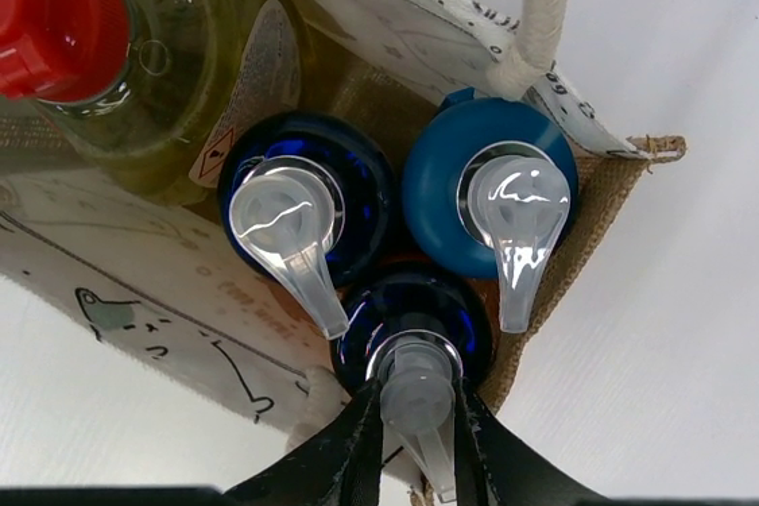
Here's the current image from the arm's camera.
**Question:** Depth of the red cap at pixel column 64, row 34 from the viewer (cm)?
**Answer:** 8.7 centimeters.

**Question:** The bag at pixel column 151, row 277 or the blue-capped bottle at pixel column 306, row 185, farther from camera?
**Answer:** The bag.

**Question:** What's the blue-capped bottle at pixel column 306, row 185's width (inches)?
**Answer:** 2.0 inches.

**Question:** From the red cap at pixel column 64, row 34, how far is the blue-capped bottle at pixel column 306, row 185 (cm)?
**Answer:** 4.9 centimeters.

